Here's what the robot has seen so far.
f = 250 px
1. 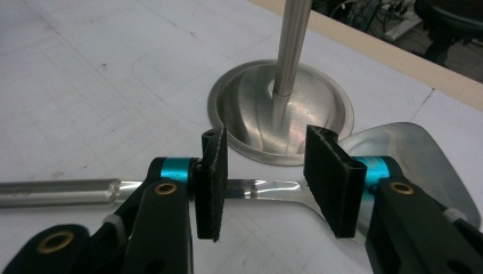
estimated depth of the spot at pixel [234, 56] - 30.6 centimeters
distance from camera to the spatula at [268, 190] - 19.1 centimeters
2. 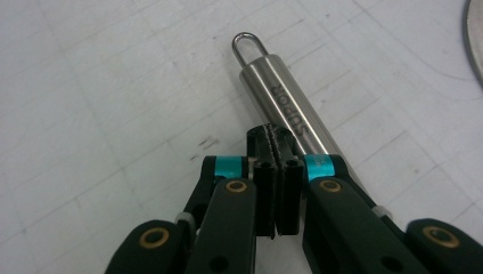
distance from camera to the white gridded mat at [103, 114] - 12.3 centimeters
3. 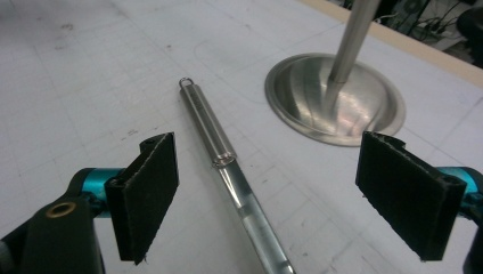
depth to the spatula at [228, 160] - 18.7 centimeters
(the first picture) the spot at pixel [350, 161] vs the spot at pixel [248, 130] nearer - the spot at pixel [350, 161]
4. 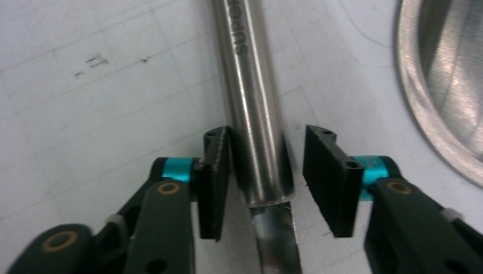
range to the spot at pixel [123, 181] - 10.8 centimeters
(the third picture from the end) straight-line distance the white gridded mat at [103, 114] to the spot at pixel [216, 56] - 6.4 centimeters
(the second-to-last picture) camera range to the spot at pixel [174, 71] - 28.7 centimeters
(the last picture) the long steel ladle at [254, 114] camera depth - 9.5 centimeters
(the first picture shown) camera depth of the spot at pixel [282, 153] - 21.5 centimeters
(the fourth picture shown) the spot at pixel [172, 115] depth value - 11.0 centimeters
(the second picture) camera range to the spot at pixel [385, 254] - 4.6 centimeters
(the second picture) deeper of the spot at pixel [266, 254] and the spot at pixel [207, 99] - the spot at pixel [207, 99]
